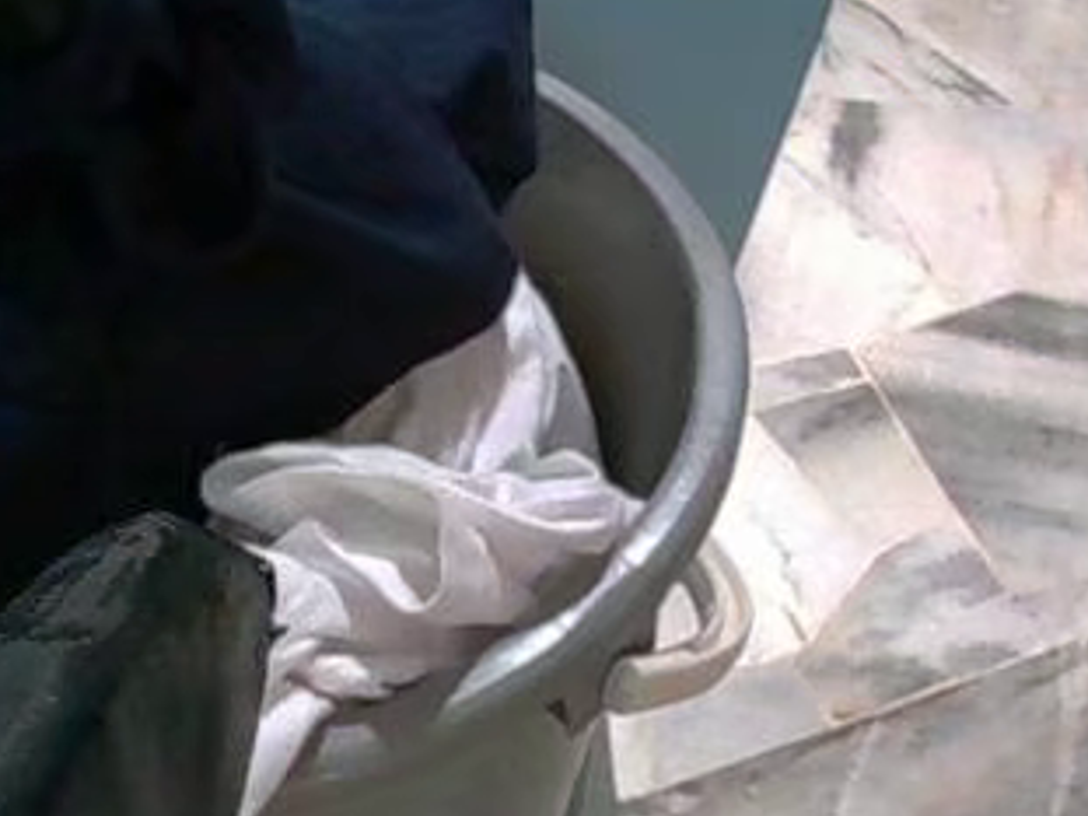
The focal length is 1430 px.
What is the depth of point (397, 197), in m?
0.331
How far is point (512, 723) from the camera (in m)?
0.331
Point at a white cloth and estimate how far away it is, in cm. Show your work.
Pixel: (456, 513)
Endpoints: (297, 443), (458, 664)
Span in pixels = sqrt((458 - 297)^2 + (664 - 443)^2) = 273 px
Actual span ≈ 6.3 cm
Distance from the camera = focal length * actual span / span in pixels = 1430 * 6.3 / 273 = 33.0 cm
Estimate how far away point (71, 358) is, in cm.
29.6
